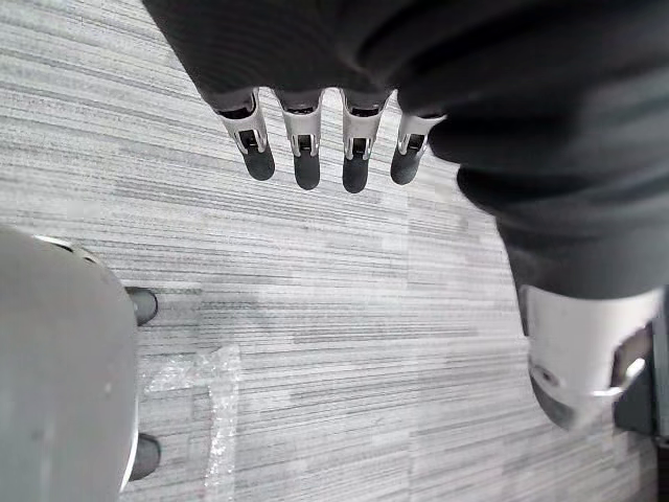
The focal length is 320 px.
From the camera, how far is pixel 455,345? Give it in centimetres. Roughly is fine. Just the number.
81
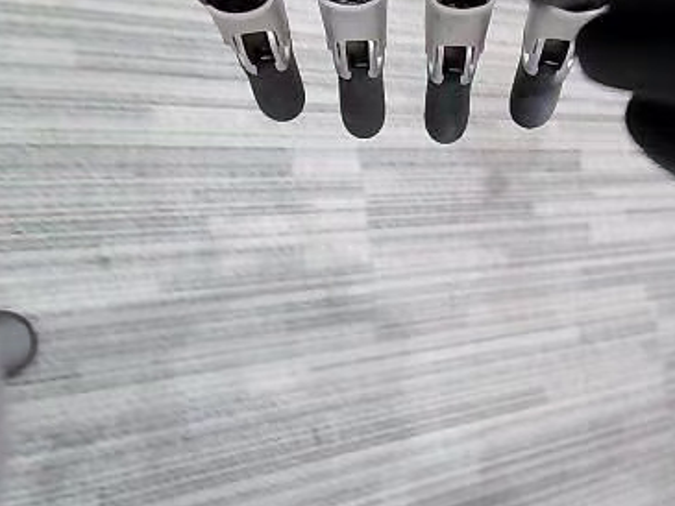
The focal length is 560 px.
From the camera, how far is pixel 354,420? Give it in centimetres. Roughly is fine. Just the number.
62
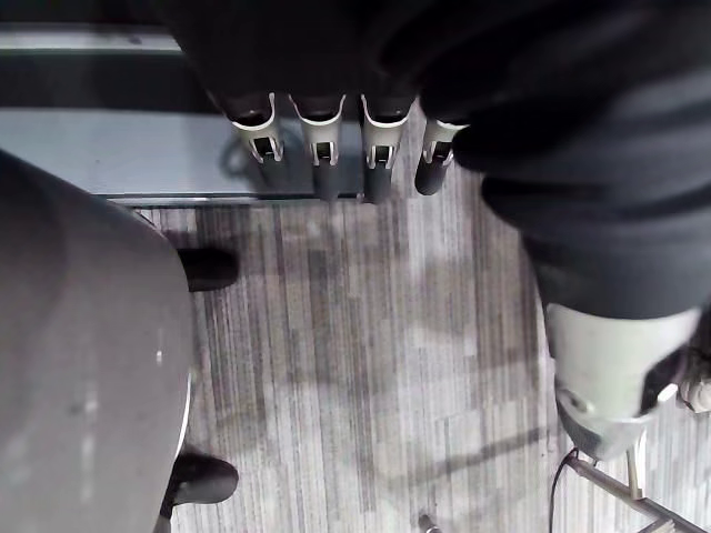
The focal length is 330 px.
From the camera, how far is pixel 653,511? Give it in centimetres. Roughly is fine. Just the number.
68
